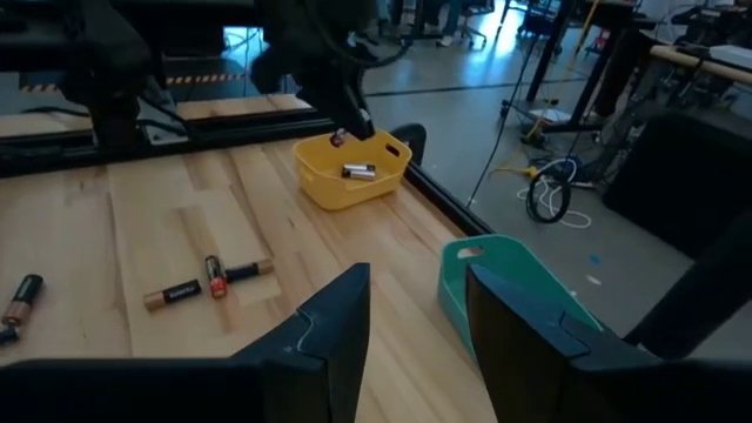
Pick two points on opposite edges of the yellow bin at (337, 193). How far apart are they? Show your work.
Real span ≈ 16.2 cm
Edges: (298, 178), (411, 157)
Span in the image = √((411 - 298)² + (178 - 157)²) = 115 px
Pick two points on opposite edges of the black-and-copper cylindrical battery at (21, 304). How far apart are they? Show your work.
Real span ≈ 4.7 cm
Edges: (11, 325), (36, 275)
Span in the image = √((36 - 11)² + (325 - 275)²) = 56 px
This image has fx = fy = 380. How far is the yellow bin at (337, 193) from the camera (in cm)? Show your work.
Distance from the camera = focal length · real span / span in the image = 380 · 16.2 / 115 = 53.5 cm
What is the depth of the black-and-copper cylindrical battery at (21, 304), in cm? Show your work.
Distance from the camera = focal length · real span / span in the image = 380 · 4.7 / 56 = 31.9 cm
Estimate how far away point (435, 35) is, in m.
4.684
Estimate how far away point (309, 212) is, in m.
0.499
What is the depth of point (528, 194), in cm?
213.6
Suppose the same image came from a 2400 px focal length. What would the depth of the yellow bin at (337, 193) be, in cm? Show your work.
Distance from the camera = focal length · real span / span in the image = 2400 · 16.2 / 115 = 338.1 cm
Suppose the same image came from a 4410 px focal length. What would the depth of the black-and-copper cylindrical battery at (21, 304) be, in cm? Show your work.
Distance from the camera = focal length · real span / span in the image = 4410 · 4.7 / 56 = 370.1 cm
